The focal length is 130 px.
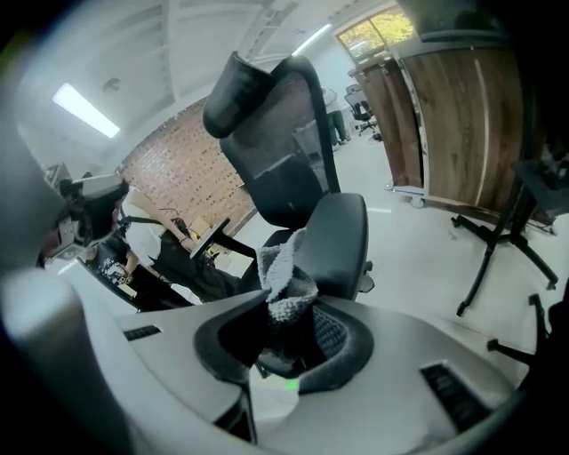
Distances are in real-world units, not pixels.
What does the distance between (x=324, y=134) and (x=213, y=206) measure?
99.46 inches

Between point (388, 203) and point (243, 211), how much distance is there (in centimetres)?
250.6

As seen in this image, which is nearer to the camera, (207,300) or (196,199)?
(207,300)

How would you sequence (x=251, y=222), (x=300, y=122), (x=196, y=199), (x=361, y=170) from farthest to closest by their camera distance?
(x=251, y=222) → (x=196, y=199) → (x=361, y=170) → (x=300, y=122)

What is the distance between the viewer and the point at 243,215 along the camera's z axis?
108.74 inches

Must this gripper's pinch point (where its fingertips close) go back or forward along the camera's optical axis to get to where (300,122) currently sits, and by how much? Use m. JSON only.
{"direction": "forward", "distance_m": 0.205}

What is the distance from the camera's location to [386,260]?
2.544 feet

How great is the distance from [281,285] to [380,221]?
1.244 metres

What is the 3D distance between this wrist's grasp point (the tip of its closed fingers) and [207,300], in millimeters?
1111

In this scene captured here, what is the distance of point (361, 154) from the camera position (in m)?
2.090

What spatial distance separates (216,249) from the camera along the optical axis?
2.023 metres

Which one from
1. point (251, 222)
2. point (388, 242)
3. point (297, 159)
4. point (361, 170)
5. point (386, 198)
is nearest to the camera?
point (297, 159)

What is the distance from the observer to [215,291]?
2.860 ft

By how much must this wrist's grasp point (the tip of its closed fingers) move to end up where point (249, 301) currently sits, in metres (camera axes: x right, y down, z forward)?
(-0.016, -0.005, -0.028)

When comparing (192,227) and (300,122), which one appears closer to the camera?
(300,122)

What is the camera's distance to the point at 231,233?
2600 millimetres

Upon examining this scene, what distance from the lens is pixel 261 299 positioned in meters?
0.083

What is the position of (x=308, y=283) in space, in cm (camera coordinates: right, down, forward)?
(1.9, 4.3, 9.7)

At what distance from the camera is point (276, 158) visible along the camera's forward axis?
0.436 meters

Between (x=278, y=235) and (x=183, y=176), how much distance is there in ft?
7.637

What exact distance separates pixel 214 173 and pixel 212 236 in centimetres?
224.2

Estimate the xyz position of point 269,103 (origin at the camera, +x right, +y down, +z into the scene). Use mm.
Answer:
(-43, -363, 310)

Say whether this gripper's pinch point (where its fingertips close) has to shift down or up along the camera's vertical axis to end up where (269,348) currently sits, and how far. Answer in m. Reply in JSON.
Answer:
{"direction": "down", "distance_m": 0.045}

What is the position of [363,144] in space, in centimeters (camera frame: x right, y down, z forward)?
(166.2, -174.4, 233.3)

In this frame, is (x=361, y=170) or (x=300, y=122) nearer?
(x=300, y=122)

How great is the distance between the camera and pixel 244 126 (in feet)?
1.353

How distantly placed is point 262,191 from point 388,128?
2.962ft
